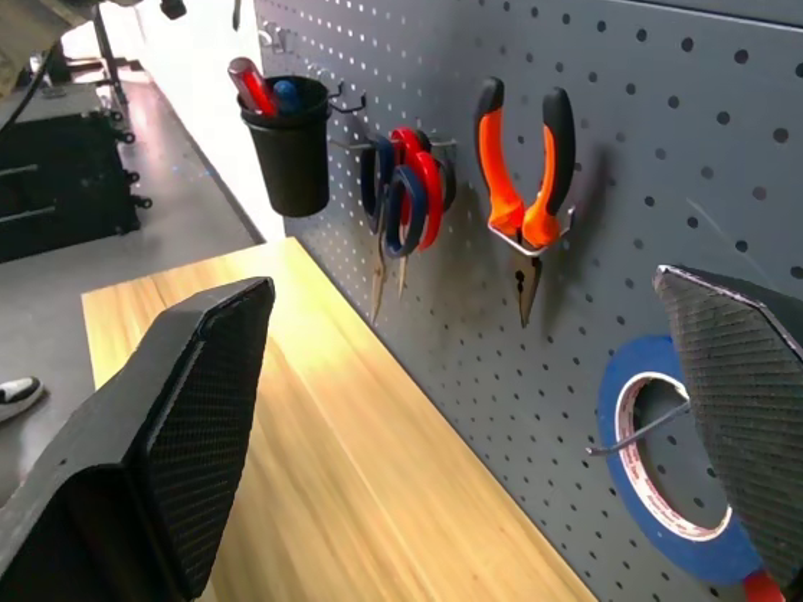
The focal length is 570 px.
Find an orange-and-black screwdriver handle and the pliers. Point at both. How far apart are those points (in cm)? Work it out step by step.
Orange-and-black screwdriver handle: pixel (507, 209), depth ≈ 30.3 cm
Pliers: pixel (530, 228), depth ≈ 29.5 cm
Gap across the image ≈ 1.5 cm
Depth gap = 30.3 - 29.5 = 0.8 cm
Distance = √(gap across the image² + depth gap²) = √(1.5² + 0.8²) = 1.7 cm
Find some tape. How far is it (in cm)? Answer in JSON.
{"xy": [718, 555], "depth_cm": 26.9}
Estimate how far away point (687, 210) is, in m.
0.243
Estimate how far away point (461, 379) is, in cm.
49.3
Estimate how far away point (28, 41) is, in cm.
32.5
